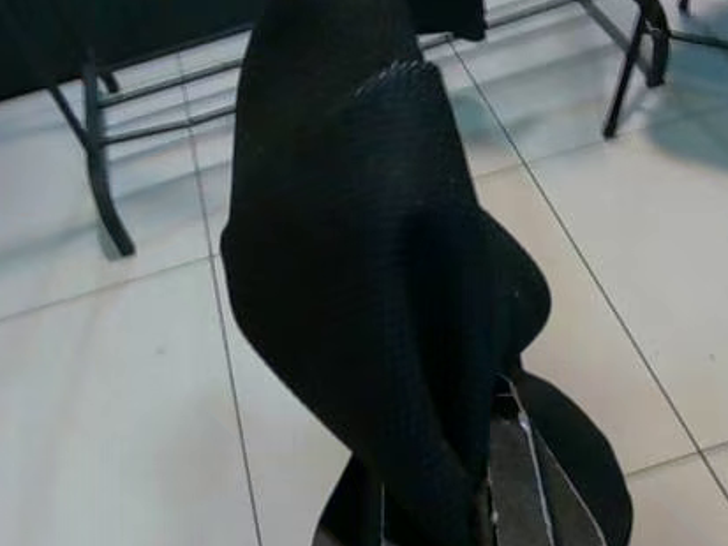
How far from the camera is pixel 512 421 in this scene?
0.076m

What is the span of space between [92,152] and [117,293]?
0.273 metres

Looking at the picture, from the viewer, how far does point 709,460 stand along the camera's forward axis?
0.838 meters

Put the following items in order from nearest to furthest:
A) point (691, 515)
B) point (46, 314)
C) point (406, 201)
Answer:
point (406, 201) → point (691, 515) → point (46, 314)

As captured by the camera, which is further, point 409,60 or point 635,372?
point 635,372

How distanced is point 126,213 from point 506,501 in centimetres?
123.8

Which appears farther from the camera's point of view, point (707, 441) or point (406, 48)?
point (707, 441)

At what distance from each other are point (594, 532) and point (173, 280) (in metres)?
1.095

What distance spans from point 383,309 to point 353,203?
0.037 ft

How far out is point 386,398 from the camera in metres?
0.071

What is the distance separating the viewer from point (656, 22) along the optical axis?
1166 mm

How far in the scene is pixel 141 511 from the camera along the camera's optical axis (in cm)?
89.2

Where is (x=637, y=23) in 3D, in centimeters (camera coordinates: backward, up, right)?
(-115.6, 40.8, 44.7)

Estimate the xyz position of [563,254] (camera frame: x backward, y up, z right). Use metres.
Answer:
(-1.042, 0.028, 0.294)

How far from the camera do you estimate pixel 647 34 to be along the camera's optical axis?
119.5 cm

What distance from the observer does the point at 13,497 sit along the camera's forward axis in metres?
0.926

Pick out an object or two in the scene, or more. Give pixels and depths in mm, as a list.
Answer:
- black garment (378, 279): 71 mm

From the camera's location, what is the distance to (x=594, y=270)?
1016 mm
